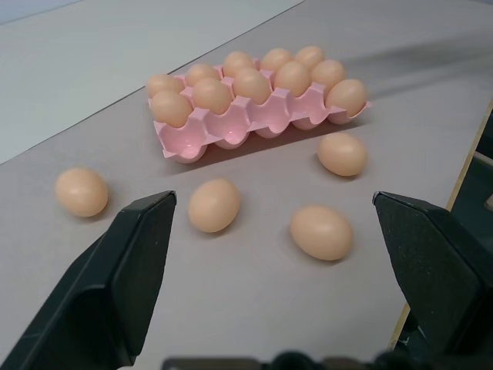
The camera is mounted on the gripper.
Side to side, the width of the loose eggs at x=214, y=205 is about 4.6 cm.
